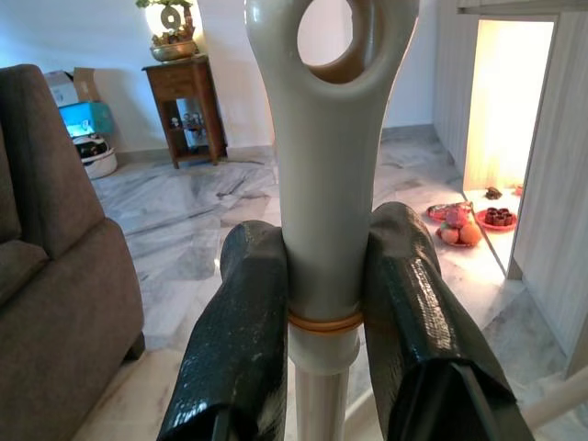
What depth does the camera see the point at (x=556, y=315) at (millimeters)?
Answer: 892 mm
Would the point at (x=303, y=189) be more than 30 mm from the camera in this shot? True or false?
Answer: true
Let me know how far beyond the point at (x=297, y=317) the point at (x=96, y=349) sits along the viewing direction. Report lengths in millimeters.
Answer: 786 mm
Please report the distance between the lens and the point at (x=299, y=137). Report lengths in millimeters.
Answer: 69 mm
Determine whether the point at (x=64, y=265) is positioned at a distance of less than 1000 mm from the camera. True or false?
Answer: true
